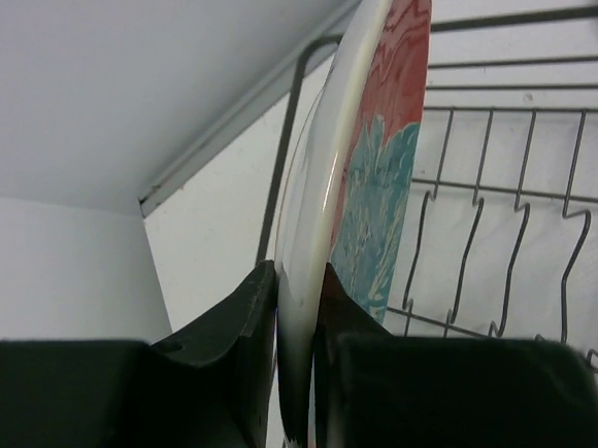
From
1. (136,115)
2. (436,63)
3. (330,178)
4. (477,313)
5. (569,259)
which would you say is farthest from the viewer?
(136,115)

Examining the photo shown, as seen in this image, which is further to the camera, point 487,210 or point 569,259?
point 487,210

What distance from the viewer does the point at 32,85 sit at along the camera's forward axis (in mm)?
421

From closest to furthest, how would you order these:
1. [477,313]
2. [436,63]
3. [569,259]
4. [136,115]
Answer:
[569,259] < [477,313] < [436,63] < [136,115]

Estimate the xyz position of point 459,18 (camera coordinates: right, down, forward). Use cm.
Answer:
(13.6, -17.5, 33.7)

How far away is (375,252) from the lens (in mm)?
228

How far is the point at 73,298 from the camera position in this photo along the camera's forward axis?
1.790ft

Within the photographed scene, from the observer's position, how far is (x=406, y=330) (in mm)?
330

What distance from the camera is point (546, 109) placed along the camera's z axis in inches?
11.39

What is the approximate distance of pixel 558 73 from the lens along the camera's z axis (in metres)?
0.289

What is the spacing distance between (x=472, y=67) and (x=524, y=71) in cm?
4.0

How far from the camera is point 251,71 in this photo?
49.0 cm

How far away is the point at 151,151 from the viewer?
0.563 m

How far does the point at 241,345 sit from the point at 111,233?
634mm

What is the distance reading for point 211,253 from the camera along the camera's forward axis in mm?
484

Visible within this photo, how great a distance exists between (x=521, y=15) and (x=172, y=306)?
476 mm

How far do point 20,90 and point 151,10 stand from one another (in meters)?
0.163

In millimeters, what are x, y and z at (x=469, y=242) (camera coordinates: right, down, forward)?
(133, 14, 311)

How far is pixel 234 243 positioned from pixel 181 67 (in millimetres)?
209

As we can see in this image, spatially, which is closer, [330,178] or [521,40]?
[330,178]

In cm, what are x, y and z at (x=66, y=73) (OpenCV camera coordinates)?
(-24.1, -15.6, 42.0)

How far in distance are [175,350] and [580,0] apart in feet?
1.192

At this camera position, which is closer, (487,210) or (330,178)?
(330,178)
